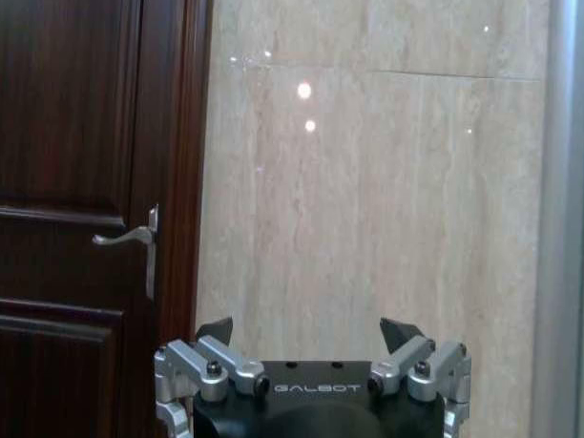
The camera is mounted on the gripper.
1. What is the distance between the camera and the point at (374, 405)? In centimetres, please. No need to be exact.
12
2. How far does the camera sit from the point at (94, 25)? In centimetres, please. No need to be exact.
63
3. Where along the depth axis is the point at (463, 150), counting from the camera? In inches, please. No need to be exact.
18
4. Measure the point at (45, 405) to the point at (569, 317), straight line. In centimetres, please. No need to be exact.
92
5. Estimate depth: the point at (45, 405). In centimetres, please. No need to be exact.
61
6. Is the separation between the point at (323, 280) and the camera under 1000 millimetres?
yes
